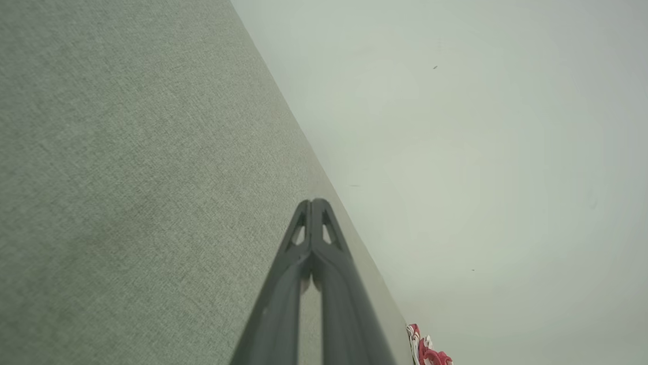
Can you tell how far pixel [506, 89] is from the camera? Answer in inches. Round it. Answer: 23 in
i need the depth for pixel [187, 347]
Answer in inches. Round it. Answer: 6 in
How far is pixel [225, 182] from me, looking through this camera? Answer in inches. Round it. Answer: 10 in
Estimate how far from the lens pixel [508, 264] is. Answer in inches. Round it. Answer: 31 in
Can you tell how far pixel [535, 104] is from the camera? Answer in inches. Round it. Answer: 23 in
